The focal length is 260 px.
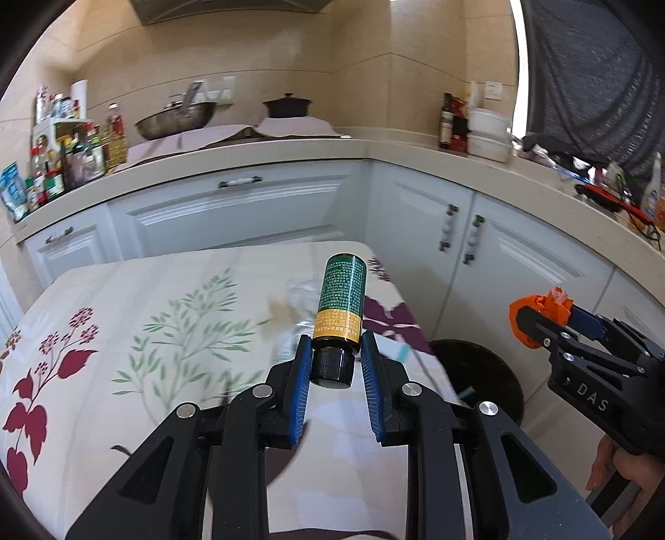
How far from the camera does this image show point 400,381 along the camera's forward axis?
8.3 centimetres

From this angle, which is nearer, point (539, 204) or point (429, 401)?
point (429, 401)

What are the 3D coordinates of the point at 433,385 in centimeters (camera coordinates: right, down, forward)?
(9.2, 10.1, 21.5)

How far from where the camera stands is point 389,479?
14.3cm

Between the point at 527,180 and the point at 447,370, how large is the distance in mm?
432

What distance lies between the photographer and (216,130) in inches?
23.30

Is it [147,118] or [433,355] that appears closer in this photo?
[433,355]

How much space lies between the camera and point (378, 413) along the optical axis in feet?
0.23

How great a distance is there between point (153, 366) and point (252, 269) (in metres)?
0.21

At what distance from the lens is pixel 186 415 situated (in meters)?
0.06

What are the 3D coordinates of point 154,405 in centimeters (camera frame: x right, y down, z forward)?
(-17.3, 12.1, 17.4)

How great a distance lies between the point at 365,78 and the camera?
2.594 feet

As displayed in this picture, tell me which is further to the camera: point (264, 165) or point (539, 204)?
point (264, 165)

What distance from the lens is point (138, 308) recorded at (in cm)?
28.7

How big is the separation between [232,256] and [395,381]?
1.299 feet

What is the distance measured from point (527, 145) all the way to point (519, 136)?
0.11 meters

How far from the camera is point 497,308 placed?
0.48 m

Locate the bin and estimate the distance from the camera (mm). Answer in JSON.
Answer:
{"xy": [486, 374], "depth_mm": 464}
